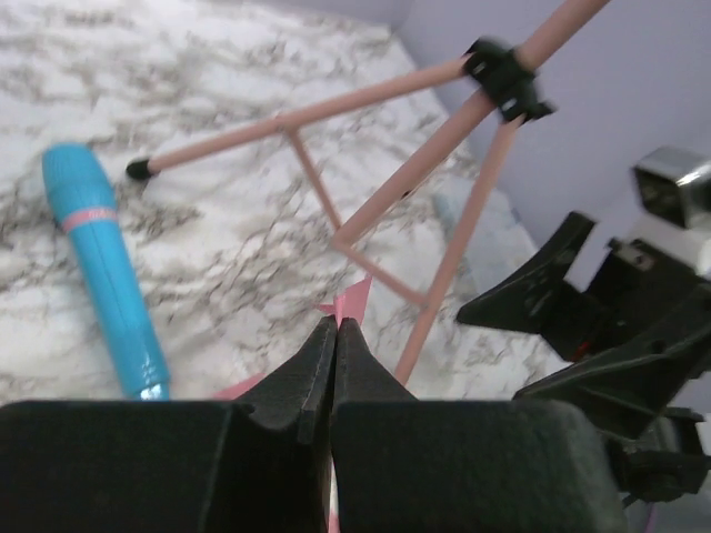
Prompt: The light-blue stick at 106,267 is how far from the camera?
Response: 31.2 centimeters

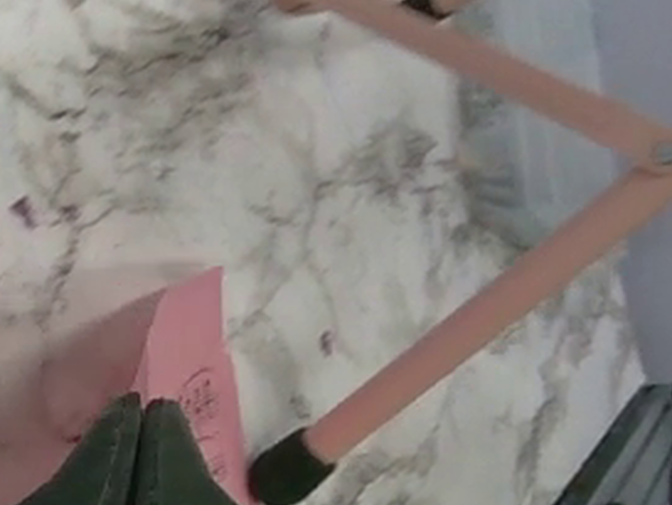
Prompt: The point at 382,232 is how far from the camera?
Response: 43.3 centimeters

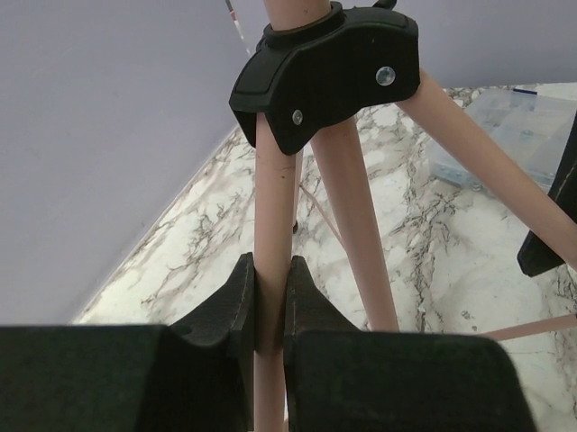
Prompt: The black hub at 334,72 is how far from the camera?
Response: 11.0 centimeters

